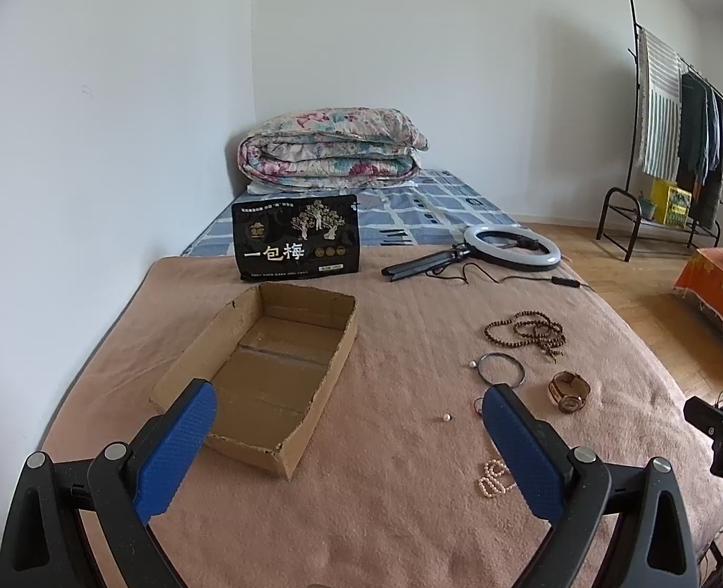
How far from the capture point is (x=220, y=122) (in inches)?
39.29

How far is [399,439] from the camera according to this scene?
323 mm

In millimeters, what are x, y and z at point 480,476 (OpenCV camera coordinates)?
(123, 186, 278)

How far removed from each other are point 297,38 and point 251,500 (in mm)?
1815

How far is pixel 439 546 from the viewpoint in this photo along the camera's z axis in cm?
21.9

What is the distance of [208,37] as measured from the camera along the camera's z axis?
77.1 cm

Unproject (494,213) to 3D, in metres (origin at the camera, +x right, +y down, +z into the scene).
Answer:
(0.463, -0.277, 1.037)

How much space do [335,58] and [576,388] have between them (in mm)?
1692

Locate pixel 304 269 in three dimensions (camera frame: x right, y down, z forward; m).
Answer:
(-0.106, -0.046, 0.606)

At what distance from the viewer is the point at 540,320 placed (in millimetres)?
491

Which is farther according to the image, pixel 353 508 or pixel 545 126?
pixel 545 126

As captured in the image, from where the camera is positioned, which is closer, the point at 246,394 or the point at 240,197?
the point at 246,394

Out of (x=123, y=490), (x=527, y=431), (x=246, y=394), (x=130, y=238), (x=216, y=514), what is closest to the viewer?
(x=123, y=490)

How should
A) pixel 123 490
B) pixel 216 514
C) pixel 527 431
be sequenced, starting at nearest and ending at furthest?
pixel 123 490 → pixel 527 431 → pixel 216 514

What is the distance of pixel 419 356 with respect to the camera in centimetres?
43.4

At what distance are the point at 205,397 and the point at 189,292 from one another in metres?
0.546

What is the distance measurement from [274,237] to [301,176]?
70.8cm

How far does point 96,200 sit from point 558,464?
677 mm

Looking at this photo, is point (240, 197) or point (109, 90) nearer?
point (109, 90)

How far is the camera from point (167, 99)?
0.619m

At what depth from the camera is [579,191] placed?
177.0 centimetres

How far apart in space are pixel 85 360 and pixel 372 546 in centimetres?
51.6

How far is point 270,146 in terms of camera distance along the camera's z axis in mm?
1106
